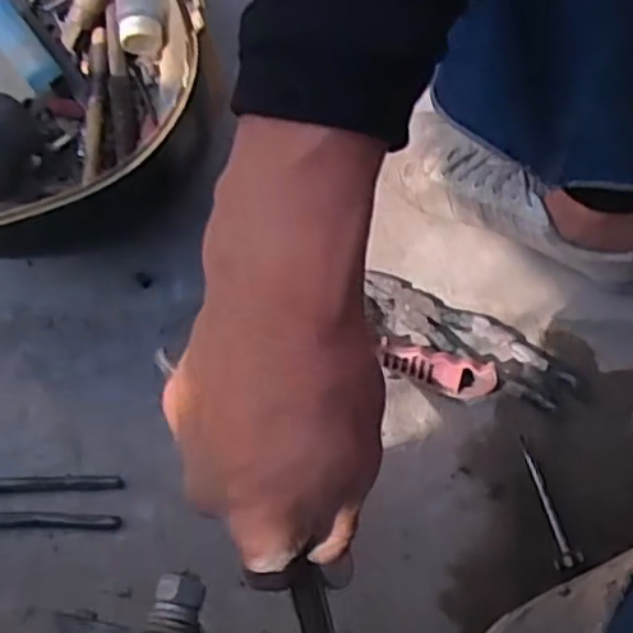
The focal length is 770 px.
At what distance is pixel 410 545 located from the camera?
1.952ft

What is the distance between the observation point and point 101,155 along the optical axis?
696mm

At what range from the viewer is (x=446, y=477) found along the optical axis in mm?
614

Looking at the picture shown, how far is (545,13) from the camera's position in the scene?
0.449 m

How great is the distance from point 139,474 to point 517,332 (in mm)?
333

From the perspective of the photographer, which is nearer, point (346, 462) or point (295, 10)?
point (295, 10)

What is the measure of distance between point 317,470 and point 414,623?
35.6cm

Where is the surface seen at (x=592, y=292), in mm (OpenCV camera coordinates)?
(238, -20, 663)

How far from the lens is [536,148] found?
1.767 ft

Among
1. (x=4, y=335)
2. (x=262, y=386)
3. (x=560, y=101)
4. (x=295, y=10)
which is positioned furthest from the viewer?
(x=4, y=335)

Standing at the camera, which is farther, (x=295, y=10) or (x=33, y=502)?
(x=33, y=502)

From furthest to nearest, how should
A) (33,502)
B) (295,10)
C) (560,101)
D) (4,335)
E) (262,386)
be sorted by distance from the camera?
1. (4,335)
2. (33,502)
3. (560,101)
4. (262,386)
5. (295,10)

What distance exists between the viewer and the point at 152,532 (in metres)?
0.598

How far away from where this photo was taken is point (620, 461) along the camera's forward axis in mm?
615

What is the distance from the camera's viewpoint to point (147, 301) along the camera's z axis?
66.9 centimetres

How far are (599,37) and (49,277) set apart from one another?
48.1cm

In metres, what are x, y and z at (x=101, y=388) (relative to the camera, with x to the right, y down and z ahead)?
(-0.181, 0.061, 0.651)

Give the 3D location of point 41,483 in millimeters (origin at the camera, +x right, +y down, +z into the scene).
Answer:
(-219, 132, 615)

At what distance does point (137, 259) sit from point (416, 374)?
26.4cm

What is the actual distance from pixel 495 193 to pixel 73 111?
0.398m

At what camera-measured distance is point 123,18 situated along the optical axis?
709 millimetres

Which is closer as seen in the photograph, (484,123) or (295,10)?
(295,10)

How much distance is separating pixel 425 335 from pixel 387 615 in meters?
0.227
